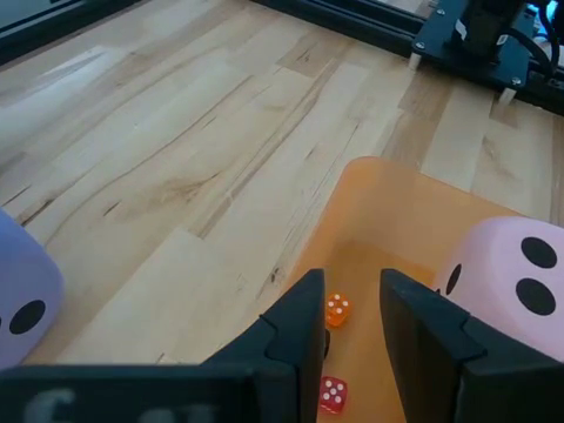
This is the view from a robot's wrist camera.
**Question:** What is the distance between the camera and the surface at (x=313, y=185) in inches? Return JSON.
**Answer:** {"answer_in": 11.5}

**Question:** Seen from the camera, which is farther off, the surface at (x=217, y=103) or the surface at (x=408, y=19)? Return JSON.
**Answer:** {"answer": "surface at (x=408, y=19)"}

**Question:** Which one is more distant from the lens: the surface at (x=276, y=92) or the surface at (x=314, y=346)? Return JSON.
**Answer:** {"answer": "surface at (x=276, y=92)"}

